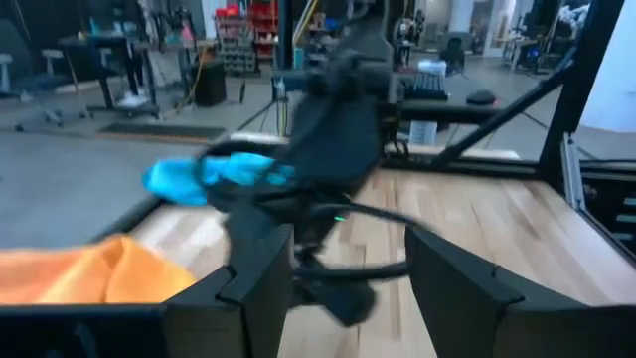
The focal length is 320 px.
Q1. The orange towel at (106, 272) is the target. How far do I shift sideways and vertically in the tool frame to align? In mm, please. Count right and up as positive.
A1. -258, -169

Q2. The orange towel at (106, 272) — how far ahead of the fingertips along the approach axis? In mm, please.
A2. 213

